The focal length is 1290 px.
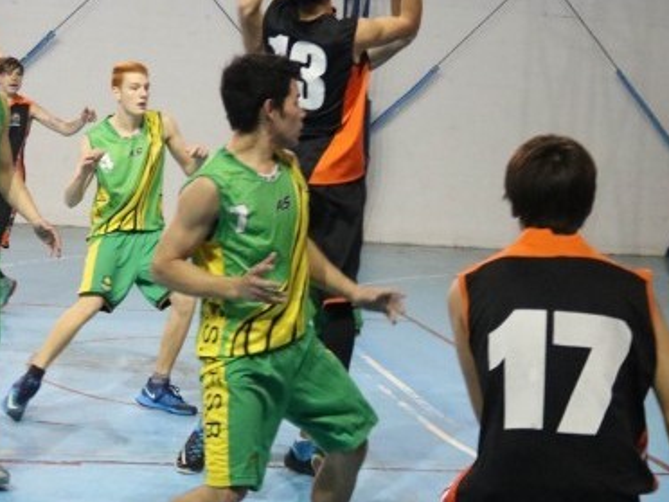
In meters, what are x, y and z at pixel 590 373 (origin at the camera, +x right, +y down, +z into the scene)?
(0.53, 0.25, 2.64)

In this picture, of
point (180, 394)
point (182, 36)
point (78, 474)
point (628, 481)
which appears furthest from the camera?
point (182, 36)

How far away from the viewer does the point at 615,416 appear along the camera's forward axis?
2.68 metres

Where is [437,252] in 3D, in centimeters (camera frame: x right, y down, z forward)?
(138, 2, 1719)

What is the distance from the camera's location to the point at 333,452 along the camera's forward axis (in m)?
4.34

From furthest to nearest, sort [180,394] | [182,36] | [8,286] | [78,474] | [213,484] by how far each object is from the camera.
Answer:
[182,36], [8,286], [180,394], [78,474], [213,484]

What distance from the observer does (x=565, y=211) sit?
9.12 ft

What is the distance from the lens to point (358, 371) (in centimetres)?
849

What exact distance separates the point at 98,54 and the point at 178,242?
13.4m

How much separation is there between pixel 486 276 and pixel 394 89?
49.5 ft

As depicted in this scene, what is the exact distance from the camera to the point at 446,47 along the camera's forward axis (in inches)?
699

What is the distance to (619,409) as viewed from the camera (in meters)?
2.68

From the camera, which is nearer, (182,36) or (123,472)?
(123,472)

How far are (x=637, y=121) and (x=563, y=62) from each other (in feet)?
4.57

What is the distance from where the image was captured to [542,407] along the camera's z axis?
2.65 metres

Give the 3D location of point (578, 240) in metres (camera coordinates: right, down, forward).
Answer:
(0.52, -0.02, 2.75)

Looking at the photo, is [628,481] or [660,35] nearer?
[628,481]

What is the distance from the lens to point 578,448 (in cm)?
264

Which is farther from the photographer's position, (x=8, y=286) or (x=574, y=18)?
(x=574, y=18)

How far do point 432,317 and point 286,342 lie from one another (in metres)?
6.94

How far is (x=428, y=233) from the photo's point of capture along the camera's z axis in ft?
59.3

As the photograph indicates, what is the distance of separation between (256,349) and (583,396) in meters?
1.58

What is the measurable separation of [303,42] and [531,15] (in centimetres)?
1353
